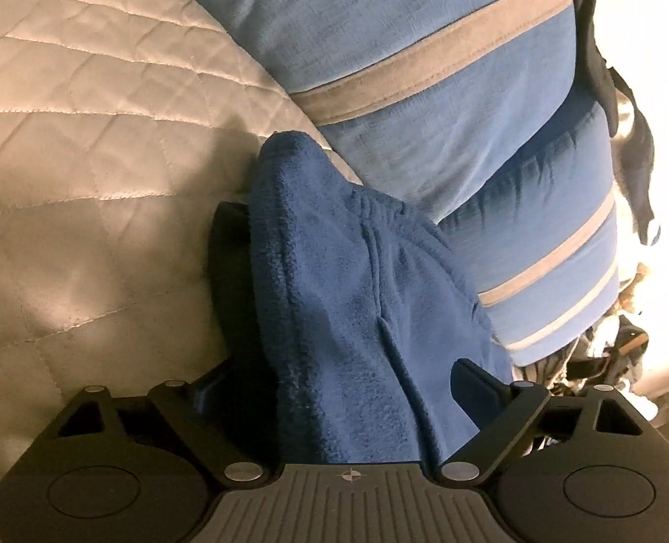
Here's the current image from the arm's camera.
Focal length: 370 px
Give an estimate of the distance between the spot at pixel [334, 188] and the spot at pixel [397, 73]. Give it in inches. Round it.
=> 5 inches
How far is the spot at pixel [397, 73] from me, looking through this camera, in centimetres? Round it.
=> 25 centimetres
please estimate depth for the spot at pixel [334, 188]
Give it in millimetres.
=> 210 millimetres
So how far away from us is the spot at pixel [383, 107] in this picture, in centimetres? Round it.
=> 28 centimetres
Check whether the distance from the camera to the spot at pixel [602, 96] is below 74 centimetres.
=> yes
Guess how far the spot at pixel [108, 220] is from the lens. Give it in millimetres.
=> 120 millimetres
